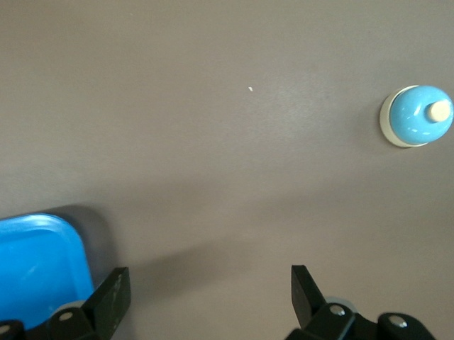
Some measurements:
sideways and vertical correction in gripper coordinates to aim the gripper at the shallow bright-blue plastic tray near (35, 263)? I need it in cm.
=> 17.7 centimeters to the left, 4.2 centimeters down
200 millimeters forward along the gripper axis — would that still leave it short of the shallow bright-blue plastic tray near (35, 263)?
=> no
